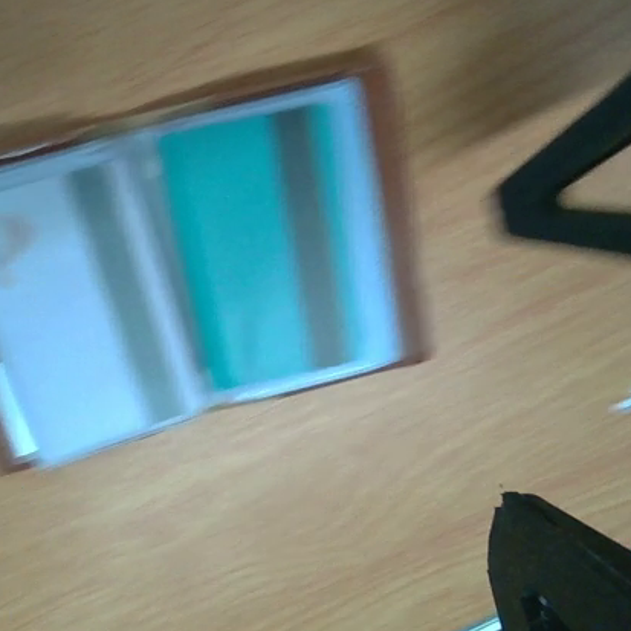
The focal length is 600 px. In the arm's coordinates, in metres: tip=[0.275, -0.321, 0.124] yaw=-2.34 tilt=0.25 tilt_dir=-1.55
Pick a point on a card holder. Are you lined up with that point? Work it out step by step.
Card holder: at (196, 252)
Spot straight below the gripper: (186, 332)
Gap right in the image ~ 0.004 m
Gap up in the image ~ 0.026 m
Image right, in the arm's axes = (cos(yaw), sin(yaw)) = (cos(-2.34), sin(-2.34)) = (-0.696, -0.718)
Image up, in the arm's axes = (-sin(yaw), cos(yaw)) = (0.718, -0.696)
Move = gap right * image right + gap up * image up = 0.004 * (-0.696, -0.718) + 0.026 * (0.718, -0.696) = (0.016, -0.021) m
New position = tip + move = (0.275, -0.321) + (0.016, -0.021) = (0.291, -0.342) m
Length of the move = sqrt(0.016**2 + (-0.021)**2) = 0.026 m
Lined up (within 0.02 m)? 0.026 >= 0.02, so no
